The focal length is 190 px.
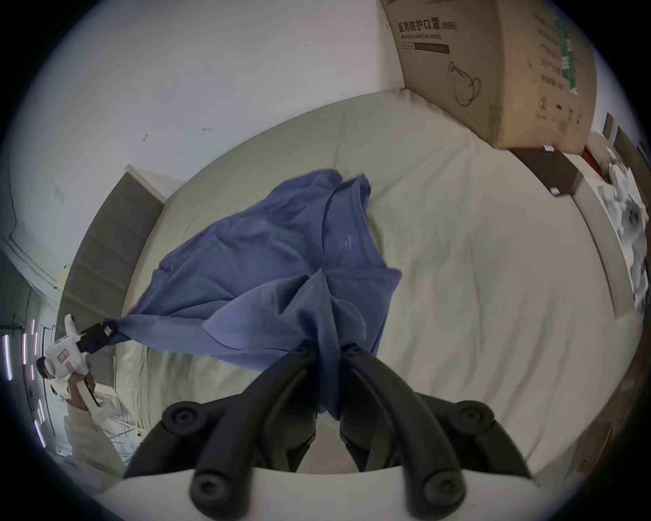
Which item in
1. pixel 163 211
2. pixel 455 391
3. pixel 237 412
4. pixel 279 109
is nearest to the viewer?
pixel 237 412

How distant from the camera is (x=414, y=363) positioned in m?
0.18

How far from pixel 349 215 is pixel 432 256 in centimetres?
12.8

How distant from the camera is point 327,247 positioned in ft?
0.88

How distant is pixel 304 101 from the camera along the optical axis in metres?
0.64

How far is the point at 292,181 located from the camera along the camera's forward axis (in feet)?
1.21

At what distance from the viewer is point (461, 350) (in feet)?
0.54

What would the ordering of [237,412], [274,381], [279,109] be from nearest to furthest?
[237,412] < [274,381] < [279,109]

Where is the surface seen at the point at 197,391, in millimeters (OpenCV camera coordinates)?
(-232, 237, 244)

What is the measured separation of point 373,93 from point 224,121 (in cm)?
67.1

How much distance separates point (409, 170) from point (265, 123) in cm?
74.5

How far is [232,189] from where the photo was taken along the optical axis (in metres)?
0.51

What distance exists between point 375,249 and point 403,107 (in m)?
0.55

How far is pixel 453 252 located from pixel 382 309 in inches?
4.92

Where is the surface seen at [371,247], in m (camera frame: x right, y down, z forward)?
(0.060, -0.017, 0.246)

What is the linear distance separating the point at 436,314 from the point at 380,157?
31.7 centimetres

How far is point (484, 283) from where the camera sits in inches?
7.31

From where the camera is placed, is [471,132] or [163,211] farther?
[163,211]

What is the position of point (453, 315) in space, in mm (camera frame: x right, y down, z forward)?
(148, 63, 186)

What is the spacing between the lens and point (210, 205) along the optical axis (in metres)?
0.53

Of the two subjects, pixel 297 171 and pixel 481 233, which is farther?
pixel 297 171

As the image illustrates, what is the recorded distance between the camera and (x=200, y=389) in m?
0.24
